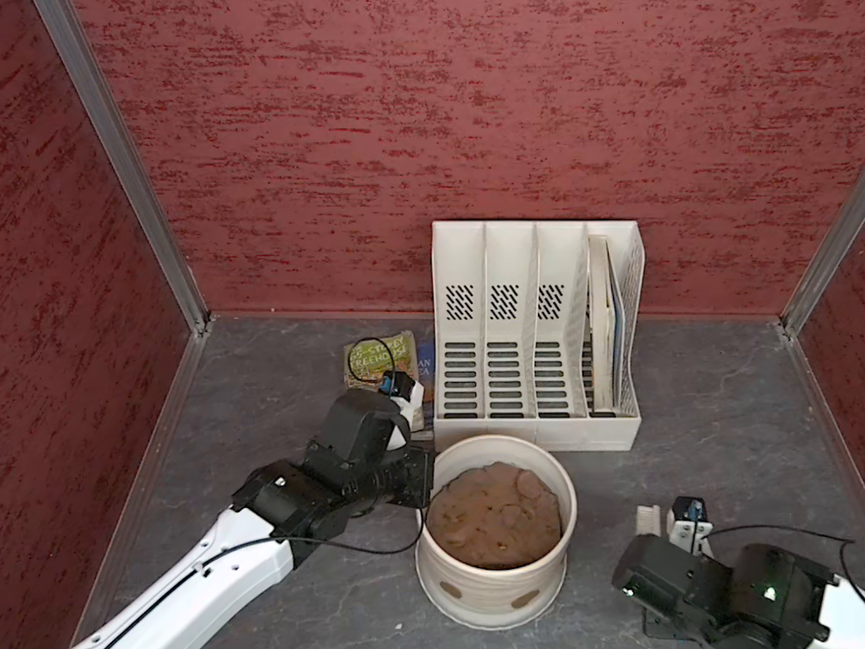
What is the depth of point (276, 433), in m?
1.073
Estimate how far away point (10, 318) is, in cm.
76.3
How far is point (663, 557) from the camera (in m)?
0.560
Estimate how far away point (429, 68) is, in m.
0.888
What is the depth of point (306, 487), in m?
0.544
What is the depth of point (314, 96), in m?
0.924
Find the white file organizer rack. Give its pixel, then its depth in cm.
(539, 326), 116.4 cm
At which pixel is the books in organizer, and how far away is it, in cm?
(607, 316), 91.8 cm
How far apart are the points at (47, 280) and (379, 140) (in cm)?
50.5
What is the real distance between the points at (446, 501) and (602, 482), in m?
0.288
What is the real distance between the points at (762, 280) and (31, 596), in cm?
129.0
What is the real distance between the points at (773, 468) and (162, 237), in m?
1.115
